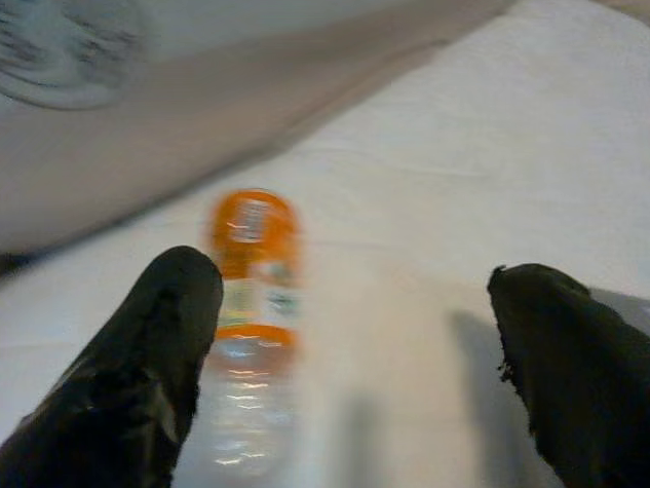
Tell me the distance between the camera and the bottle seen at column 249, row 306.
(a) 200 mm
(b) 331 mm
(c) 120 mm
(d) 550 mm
(a)
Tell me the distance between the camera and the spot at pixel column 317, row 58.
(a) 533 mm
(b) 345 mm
(b)
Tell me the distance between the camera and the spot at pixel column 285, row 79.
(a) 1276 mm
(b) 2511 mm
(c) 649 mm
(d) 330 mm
(d)
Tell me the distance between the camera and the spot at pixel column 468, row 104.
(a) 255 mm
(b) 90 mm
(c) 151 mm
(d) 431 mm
(d)
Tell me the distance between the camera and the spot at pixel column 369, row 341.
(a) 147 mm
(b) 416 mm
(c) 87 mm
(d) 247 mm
(d)
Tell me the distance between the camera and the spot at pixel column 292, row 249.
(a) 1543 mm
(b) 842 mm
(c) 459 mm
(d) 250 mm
(d)
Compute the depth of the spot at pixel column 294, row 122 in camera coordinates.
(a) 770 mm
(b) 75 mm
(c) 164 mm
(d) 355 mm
(d)
